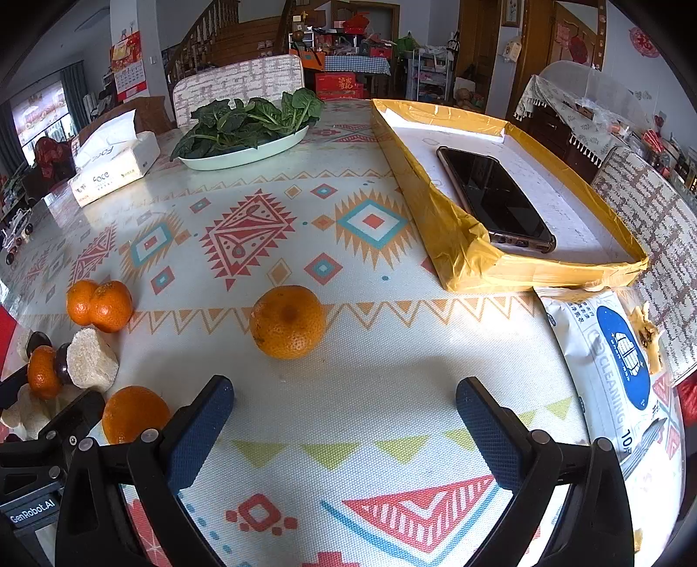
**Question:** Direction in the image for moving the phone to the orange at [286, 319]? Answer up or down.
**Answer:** down

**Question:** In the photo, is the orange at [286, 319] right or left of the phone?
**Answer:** left

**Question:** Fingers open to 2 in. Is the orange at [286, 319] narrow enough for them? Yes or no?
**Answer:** Yes

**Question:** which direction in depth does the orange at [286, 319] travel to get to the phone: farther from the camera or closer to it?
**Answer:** farther

